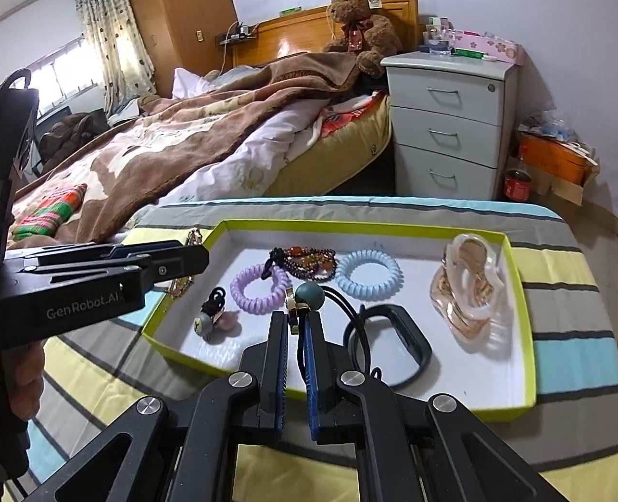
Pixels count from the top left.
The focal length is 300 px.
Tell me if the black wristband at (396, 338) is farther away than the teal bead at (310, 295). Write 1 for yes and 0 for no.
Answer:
1
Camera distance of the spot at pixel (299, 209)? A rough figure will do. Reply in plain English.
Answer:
The depth of the spot at pixel (299, 209) is 342 mm.
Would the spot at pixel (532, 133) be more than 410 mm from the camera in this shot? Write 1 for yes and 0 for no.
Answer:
1
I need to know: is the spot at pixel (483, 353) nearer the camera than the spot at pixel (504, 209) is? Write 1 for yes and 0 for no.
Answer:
1
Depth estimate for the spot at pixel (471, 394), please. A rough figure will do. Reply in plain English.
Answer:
The spot at pixel (471, 394) is at a depth of 157 mm.
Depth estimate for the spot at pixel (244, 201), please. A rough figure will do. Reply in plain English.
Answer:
Looking through the camera, the spot at pixel (244, 201) is about 384 mm away.
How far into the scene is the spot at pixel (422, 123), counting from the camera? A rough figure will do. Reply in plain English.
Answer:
From the viewpoint of this photo, the spot at pixel (422, 123) is 846 mm away.
